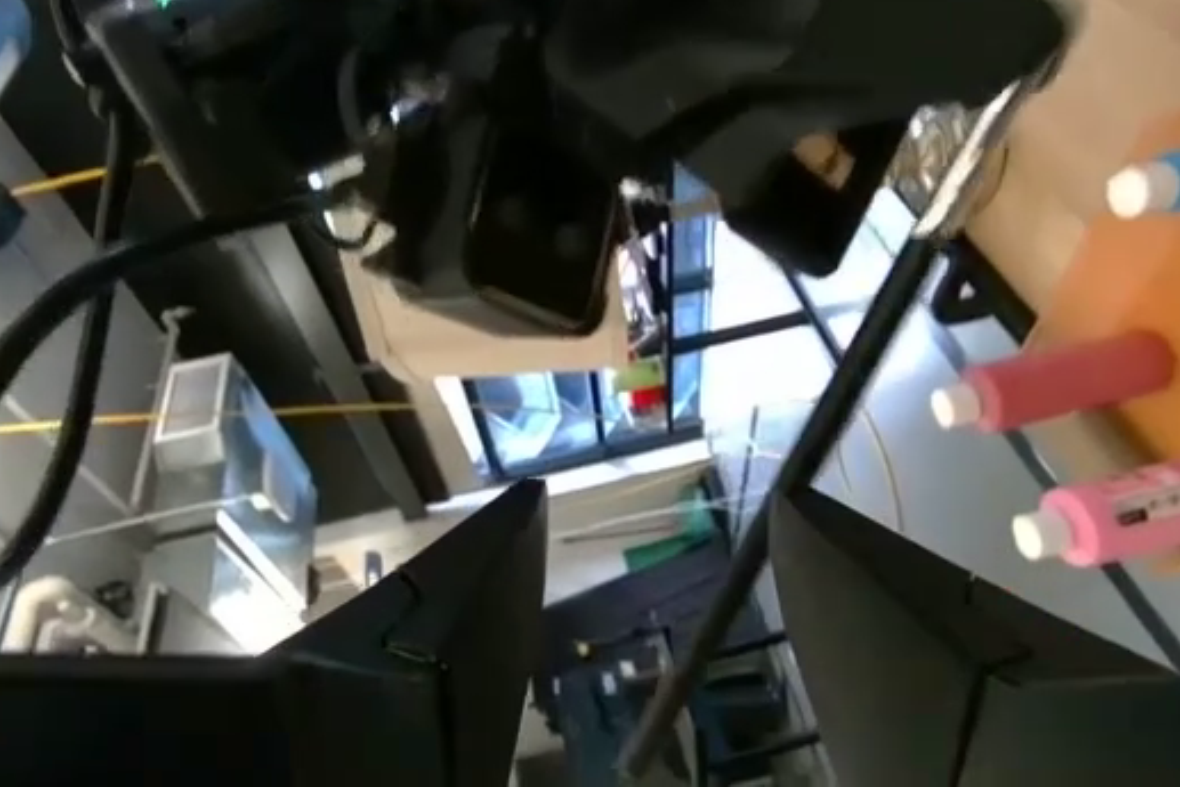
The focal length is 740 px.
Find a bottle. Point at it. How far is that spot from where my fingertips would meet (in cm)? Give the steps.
Where the fingertips would meet: at (657, 513), depth ≈ 11.0 cm
Bottle: at (1137, 514), depth ≈ 44.4 cm
Ahead = object depth − fingertip depth = 44.4 − 11.0 = 33.4 cm
Right of the fingertips ≈ 32.3 cm
Down from the fingertips ≈ 6.0 cm
Straight-line distance = √(ahead² + right² + down²) = √(33.4² + 32.3² + 6.0²) = 46.8 cm
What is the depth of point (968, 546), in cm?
244.4
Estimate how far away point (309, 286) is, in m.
3.835
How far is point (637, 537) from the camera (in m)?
5.550
